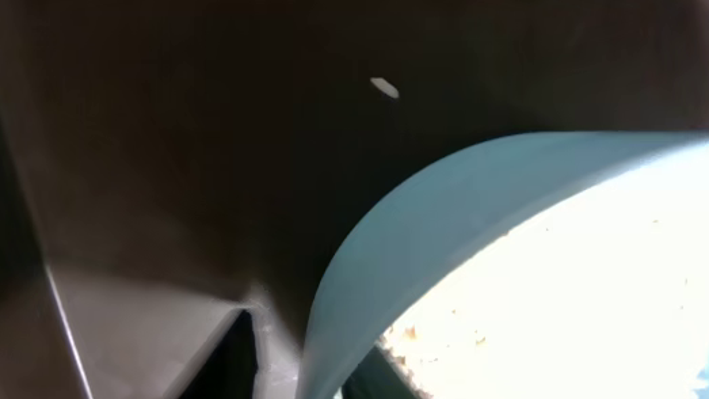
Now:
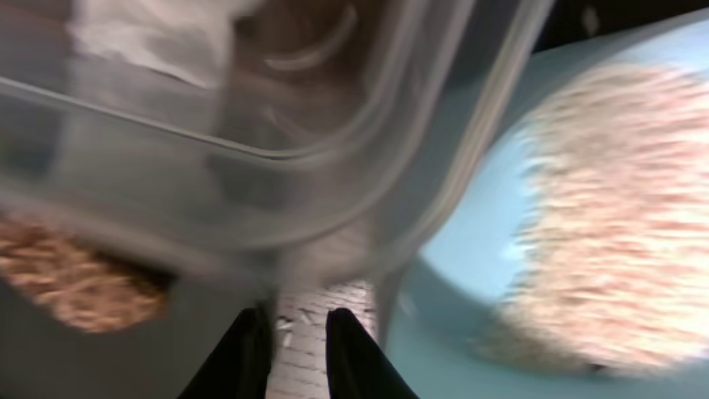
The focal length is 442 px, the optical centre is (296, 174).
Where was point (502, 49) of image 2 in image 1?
out of view
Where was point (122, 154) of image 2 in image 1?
out of view
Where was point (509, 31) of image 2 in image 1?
out of view
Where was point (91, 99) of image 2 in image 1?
out of view
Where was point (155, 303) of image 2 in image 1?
out of view
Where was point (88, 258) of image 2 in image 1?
out of view
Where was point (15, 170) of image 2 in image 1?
out of view
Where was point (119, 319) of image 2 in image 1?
out of view
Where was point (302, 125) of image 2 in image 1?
out of view
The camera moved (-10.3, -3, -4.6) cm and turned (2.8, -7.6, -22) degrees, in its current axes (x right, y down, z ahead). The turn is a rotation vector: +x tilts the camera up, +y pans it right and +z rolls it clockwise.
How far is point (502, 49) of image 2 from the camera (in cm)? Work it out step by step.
Match in image 1: out of view, so can't triangulate
Estimated depth: about 12.9 cm
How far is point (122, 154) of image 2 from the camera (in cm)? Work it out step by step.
Match in image 1: out of view, so can't triangulate
Estimated depth: about 15.5 cm
